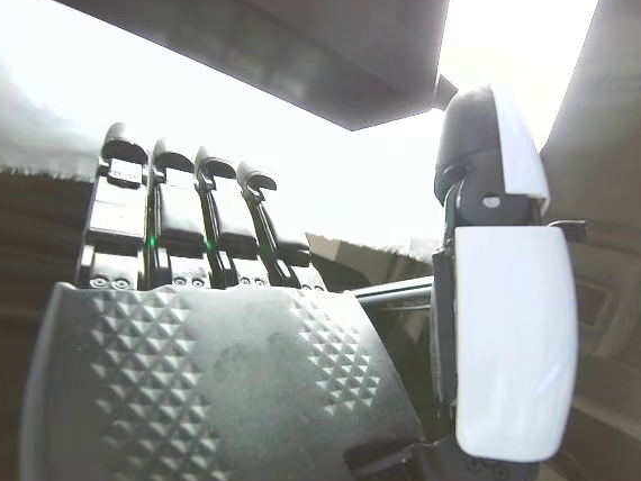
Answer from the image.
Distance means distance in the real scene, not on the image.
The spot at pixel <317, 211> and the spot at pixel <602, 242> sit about 1.72 metres from each other.
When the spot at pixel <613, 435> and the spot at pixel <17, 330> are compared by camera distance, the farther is the spot at pixel <613, 435>.
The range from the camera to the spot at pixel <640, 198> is 1.62 metres.
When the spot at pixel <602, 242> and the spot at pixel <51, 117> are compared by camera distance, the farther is the spot at pixel <602, 242>.
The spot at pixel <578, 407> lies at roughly 1.50 metres from the camera.
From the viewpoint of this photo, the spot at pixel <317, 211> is 0.49 metres away.
